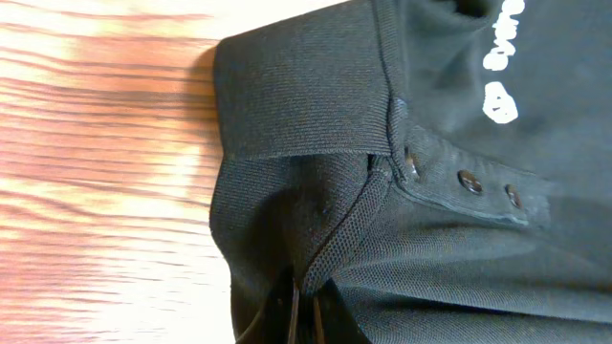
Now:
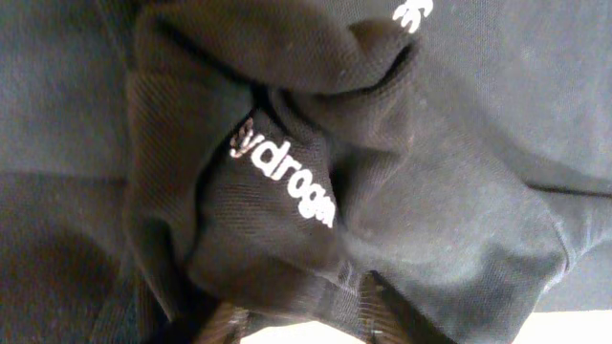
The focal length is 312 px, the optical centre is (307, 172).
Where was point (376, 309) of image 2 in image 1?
on the gripper
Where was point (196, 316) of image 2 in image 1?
on the gripper
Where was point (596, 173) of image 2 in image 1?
out of view
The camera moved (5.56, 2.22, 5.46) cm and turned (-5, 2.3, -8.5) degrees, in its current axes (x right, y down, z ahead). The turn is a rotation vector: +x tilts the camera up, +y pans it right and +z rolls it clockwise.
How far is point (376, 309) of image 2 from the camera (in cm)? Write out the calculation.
Same point in image 1: it moves with the camera, so can't triangulate
Depth by eye ≈ 7.7 cm
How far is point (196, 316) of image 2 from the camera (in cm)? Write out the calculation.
Same point in image 1: it moves with the camera, so can't triangulate
Depth by eye ≈ 6.3 cm
